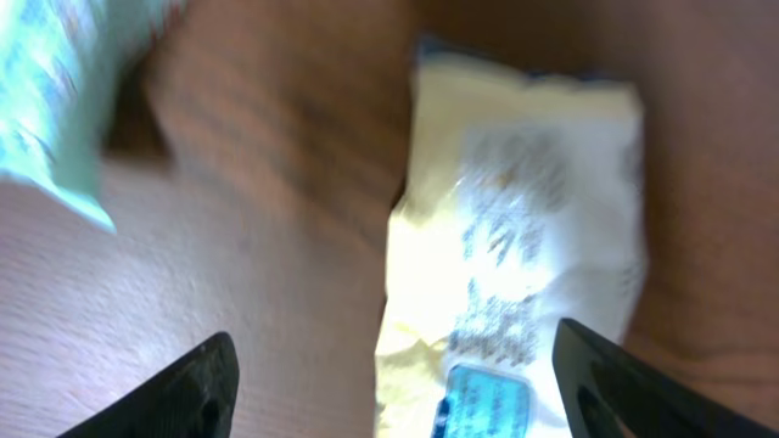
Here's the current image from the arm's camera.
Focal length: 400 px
- Checking alignment with the packet at pixel <71, 40>: does the arm go left or right? Answer in a sentence.
- With respect to the fingers, the packet at pixel <71, 40> is located on the left.
- The packet at pixel <71, 40>: how far in front of the fingers, along the direction the hand points? Answer in a sentence.
- The forward offset of the packet at pixel <71, 40> from the gripper's fingertips along the tool axis is 4.4 cm.
- Report the packet at pixel <71, 40>'s offset above or below the gripper's aim line in the gripper's own frame. Answer in a sentence.
- The vertical component of the packet at pixel <71, 40>'s offset from the gripper axis, in the wrist image, is 7.1 cm up.
